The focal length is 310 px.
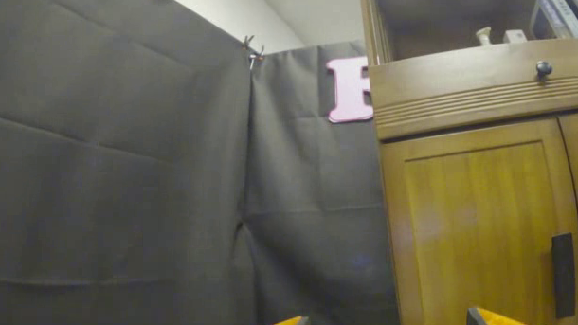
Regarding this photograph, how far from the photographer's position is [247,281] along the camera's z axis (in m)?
1.045

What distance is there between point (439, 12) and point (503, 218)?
2.671 ft

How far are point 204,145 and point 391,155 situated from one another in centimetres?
87.2

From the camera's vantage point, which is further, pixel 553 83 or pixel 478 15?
pixel 478 15

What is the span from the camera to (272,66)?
140.1 centimetres

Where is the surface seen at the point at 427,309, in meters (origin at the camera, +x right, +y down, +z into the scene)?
(0.184, 0.244, 0.356)

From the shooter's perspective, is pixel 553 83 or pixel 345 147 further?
pixel 345 147

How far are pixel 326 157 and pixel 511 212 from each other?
826mm

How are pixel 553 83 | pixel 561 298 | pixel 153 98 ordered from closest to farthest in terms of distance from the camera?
pixel 561 298 → pixel 553 83 → pixel 153 98

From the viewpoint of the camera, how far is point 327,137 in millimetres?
1140

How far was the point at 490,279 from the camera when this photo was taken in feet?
1.039

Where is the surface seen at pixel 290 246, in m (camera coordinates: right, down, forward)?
(-0.007, 0.346, 1.078)

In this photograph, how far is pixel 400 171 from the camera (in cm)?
41.5

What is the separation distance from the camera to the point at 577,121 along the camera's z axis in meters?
0.273

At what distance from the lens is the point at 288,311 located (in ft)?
3.331

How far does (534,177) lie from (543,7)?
0.539 metres

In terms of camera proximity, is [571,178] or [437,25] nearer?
[571,178]

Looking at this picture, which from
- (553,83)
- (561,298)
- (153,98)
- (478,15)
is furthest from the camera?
(153,98)

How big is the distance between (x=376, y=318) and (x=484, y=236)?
77.7 cm

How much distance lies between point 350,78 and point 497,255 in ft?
2.980

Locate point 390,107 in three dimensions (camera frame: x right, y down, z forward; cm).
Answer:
(15.5, -9.9, 44.6)

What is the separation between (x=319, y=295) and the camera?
1.008 meters

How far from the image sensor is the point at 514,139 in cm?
32.8
